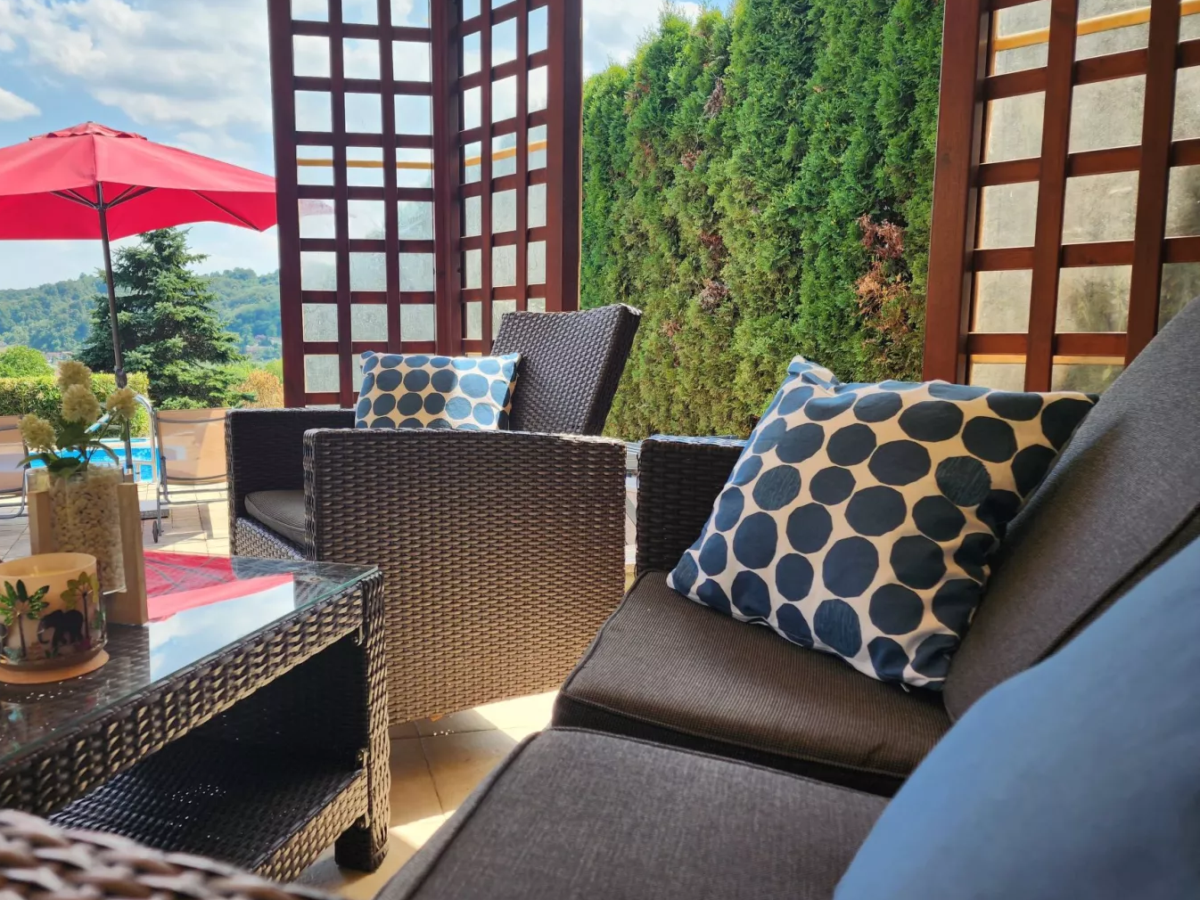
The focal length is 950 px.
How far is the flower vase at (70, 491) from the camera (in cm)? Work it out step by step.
Opposite edges: (63, 362), (107, 593)
Physical size ~ 27.8 cm
Size in pixels = sqrt((107 - 63)**2 + (593 - 362)**2) = 235 px
Distance = focal length * physical size / size in pixels = 950 * 27.8 / 235 = 112.4 cm
